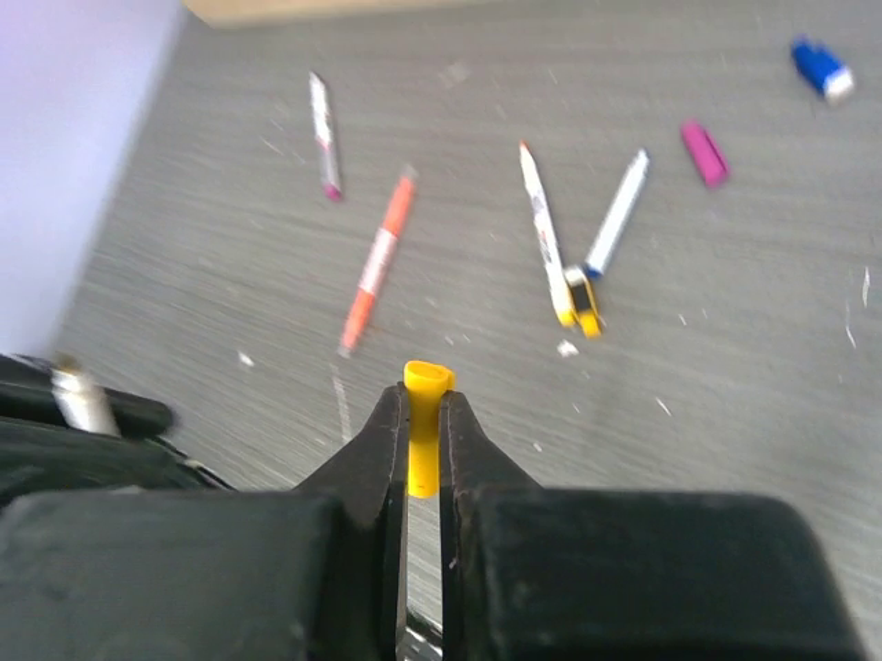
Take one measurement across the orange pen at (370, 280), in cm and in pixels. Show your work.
Actual size ~ 15.6 cm
Edges: (342, 355), (414, 168)
Size in pixels = sqrt((414 - 342)**2 + (355 - 168)**2) = 200 px
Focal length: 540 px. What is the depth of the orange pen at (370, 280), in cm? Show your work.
Depth = focal length * actual size / size in pixels = 540 * 15.6 / 200 = 42.1 cm
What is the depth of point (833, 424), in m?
0.263
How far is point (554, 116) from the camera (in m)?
0.373
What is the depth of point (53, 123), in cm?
61.1
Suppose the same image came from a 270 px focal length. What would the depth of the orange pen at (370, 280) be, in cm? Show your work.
Depth = focal length * actual size / size in pixels = 270 * 15.6 / 200 = 21.1 cm
